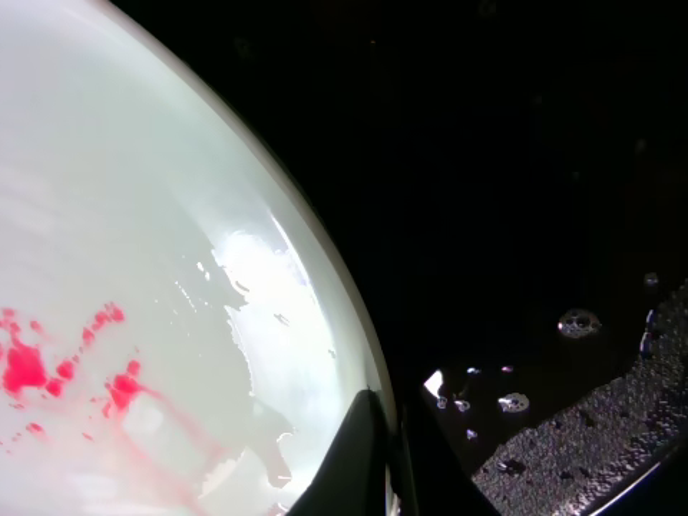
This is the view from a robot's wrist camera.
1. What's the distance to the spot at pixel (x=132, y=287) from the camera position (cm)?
~11.2 cm
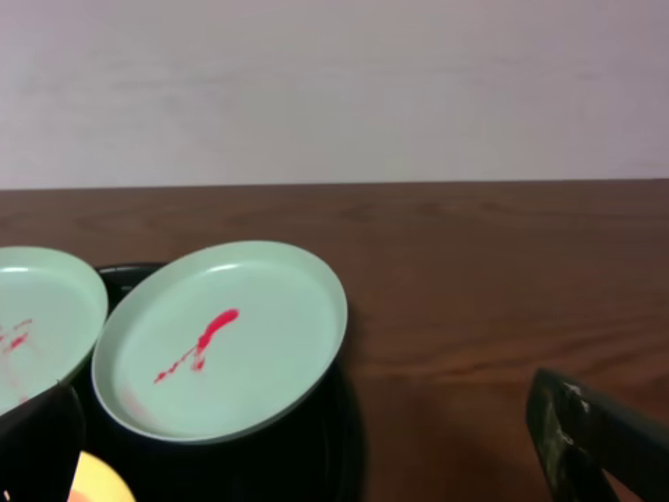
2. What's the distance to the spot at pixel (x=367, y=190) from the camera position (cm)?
~58.5 cm
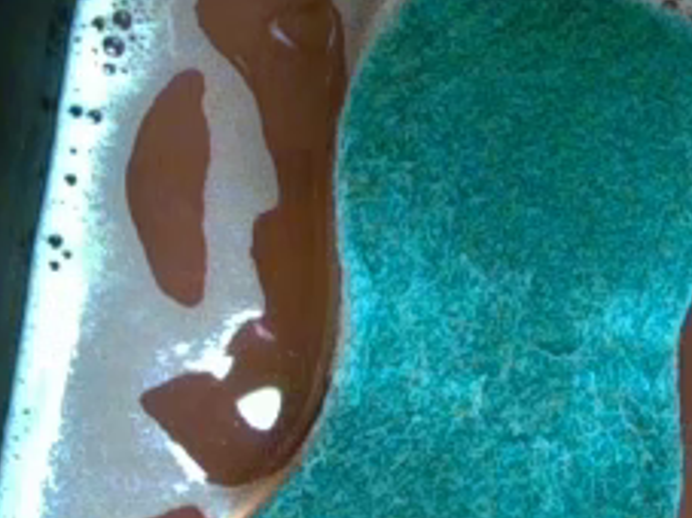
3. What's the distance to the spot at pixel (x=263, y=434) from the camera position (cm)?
~18.7 cm
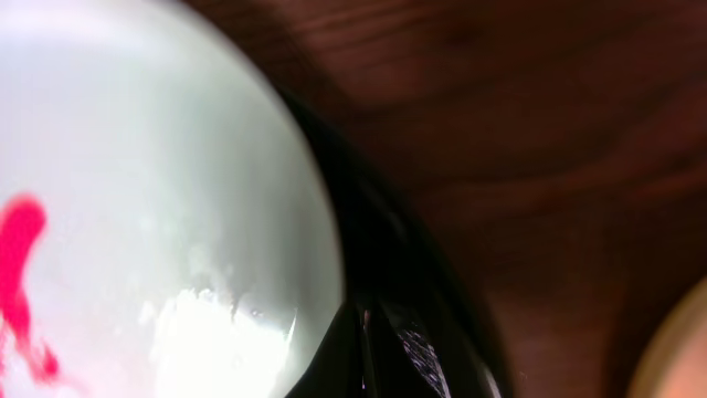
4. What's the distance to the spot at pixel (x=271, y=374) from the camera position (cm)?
~13.1 cm
